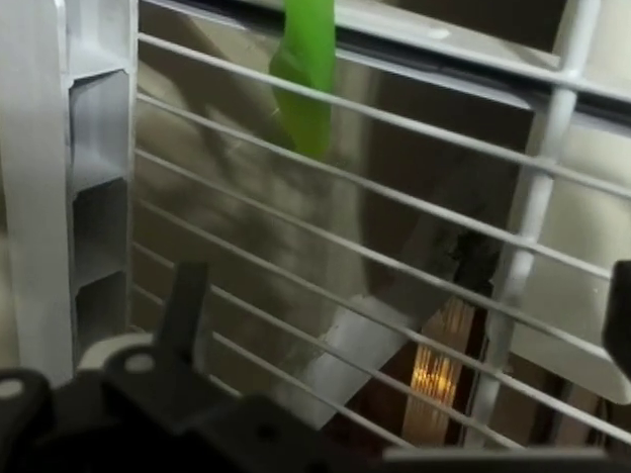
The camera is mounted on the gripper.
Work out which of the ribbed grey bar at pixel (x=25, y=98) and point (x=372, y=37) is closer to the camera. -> Point (x=372, y=37) is nearer the lens.
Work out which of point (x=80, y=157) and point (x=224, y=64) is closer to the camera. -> Point (x=224, y=64) is nearer the lens.
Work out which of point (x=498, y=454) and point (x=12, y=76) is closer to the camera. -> Point (x=498, y=454) is nearer the lens.
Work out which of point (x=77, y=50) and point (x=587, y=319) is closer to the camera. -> Point (x=587, y=319) is nearer the lens.
